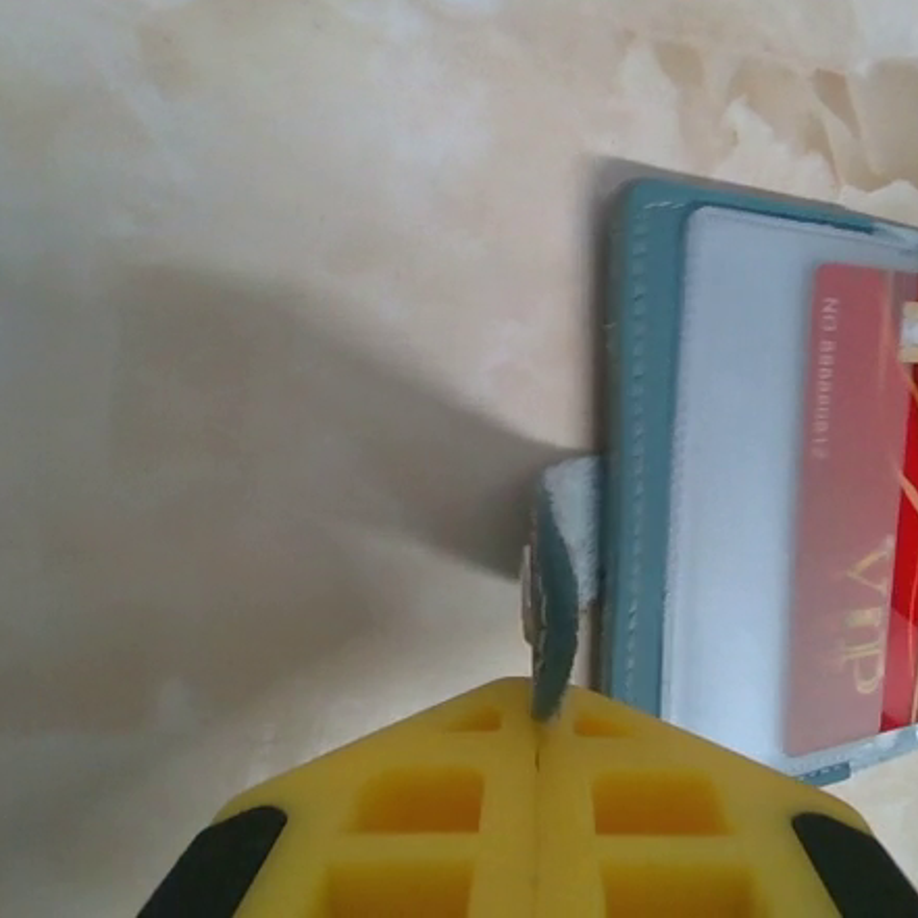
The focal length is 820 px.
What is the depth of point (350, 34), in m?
0.103
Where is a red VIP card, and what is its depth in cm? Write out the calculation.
Position in the image: (908, 346)
Endpoints: (873, 732), (916, 272)
Span in the image = √((916 − 873)² + (732 − 272)²) = 462 px
Real span ≈ 8.4 cm
Depth = focal length × real span / span in the image = 820 × 8.4 / 462 = 14.9 cm
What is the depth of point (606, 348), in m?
0.124
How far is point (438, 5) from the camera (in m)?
0.109
